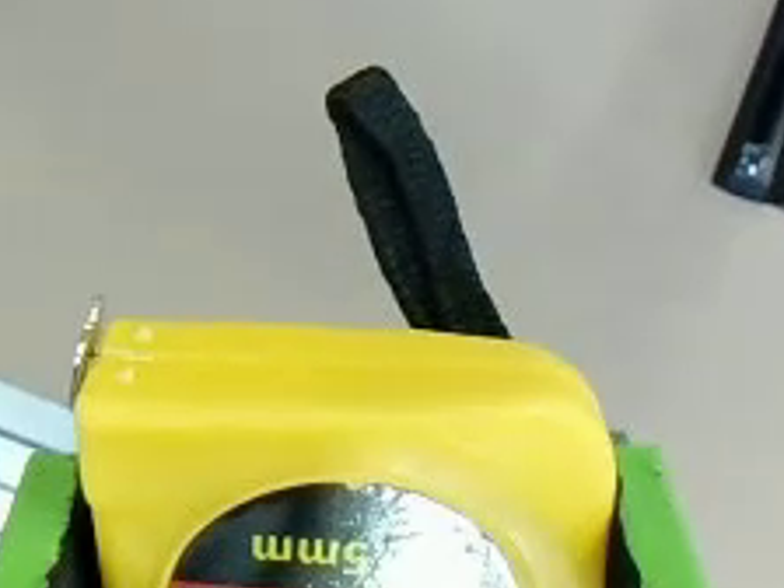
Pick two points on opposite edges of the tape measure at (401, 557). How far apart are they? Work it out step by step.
Actual span ≈ 5.1 cm
Endpoints: (99, 542), (602, 567)
Span in the image = √((602 − 99)² + (567 − 542)²) = 504 px
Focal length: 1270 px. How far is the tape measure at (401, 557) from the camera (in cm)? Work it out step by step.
Depth = focal length × actual span ÷ span in the image = 1270 × 5.1 ÷ 504 = 12.9 cm
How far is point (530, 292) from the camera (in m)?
0.495
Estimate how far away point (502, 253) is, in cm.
48.9
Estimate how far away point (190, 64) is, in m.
0.453
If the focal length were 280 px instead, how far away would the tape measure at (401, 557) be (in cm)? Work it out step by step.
Depth = focal length × actual span ÷ span in the image = 280 × 5.1 ÷ 504 = 2.8 cm
